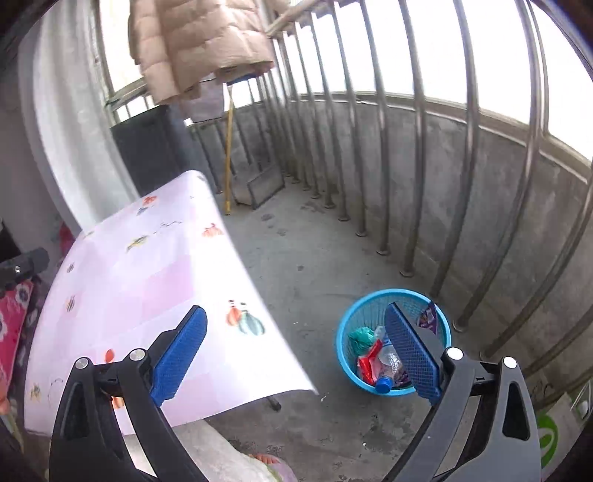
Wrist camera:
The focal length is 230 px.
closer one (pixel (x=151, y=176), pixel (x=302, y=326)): pixel (x=302, y=326)
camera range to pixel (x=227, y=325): 21 centimetres
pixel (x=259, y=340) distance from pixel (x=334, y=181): 102 centimetres
